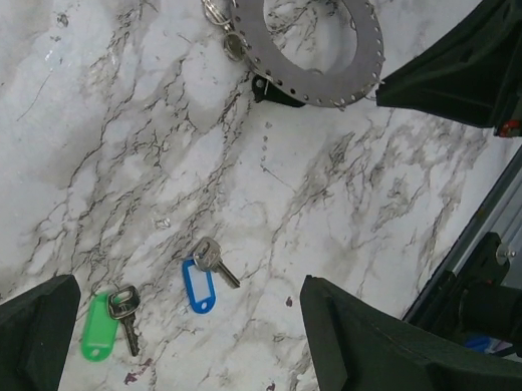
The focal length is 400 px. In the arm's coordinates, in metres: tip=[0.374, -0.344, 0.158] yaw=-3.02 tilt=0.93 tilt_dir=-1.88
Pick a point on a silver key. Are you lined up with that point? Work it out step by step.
Silver key: pixel (207, 252)
Where the gripper would land, going straight down: (100, 254)
Offset right in the image ≈ 0.081 m
Offset up in the image ≈ -0.002 m
Image right, in the arm's axes = (cos(yaw), sin(yaw)) = (cos(-3.02), sin(-3.02)) = (-0.993, -0.121)
Image up, in the arm's axes = (-sin(yaw), cos(yaw)) = (0.121, -0.993)
Move = offset right · image right + offset up · image up = 0.081 · (-0.993, -0.121) + (-0.002) · (0.121, -0.993) = (-0.081, -0.008) m
Target = tip + move = (0.374, -0.344) + (-0.081, -0.008) = (0.293, -0.352) m
Distance to move = √((-0.081)² + (-0.008)²) = 0.081 m
Lined up (within 0.02 m)? 0.081 ≥ 0.02, so no
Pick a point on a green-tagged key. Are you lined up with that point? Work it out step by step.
Green-tagged key: pixel (99, 332)
Where the gripper would land, going straight down: (100, 254)
Offset right in the image ≈ -0.002 m
Offset up in the image ≈ -0.054 m
Image right, in the arm's axes = (cos(yaw), sin(yaw)) = (cos(-3.02), sin(-3.02)) = (-0.993, -0.121)
Image up, in the arm's axes = (-sin(yaw), cos(yaw)) = (0.121, -0.993)
Move = offset right · image right + offset up · image up = -0.002 · (-0.993, -0.121) + (-0.054) · (0.121, -0.993) = (-0.005, 0.054) m
Target = tip + move = (0.374, -0.344) + (-0.005, 0.054) = (0.369, -0.290) m
Distance to move = √((-0.005)² + 0.054²) = 0.054 m
Lined up (within 0.02 m)? 0.054 ≥ 0.02, so no
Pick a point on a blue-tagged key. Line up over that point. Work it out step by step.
Blue-tagged key: pixel (200, 289)
Where the gripper would land, going straight down: (100, 254)
Offset right in the image ≈ 0.076 m
Offset up in the image ≈ -0.030 m
Image right, in the arm's axes = (cos(yaw), sin(yaw)) = (cos(-3.02), sin(-3.02)) = (-0.993, -0.121)
Image up, in the arm's axes = (-sin(yaw), cos(yaw)) = (0.121, -0.993)
Move = offset right · image right + offset up · image up = 0.076 · (-0.993, -0.121) + (-0.030) · (0.121, -0.993) = (-0.079, 0.021) m
Target = tip + move = (0.374, -0.344) + (-0.079, 0.021) = (0.295, -0.323) m
Distance to move = √((-0.079)² + 0.021²) = 0.082 m
Already lined up (within 0.02 m)? 0.082 ≥ 0.02, so no
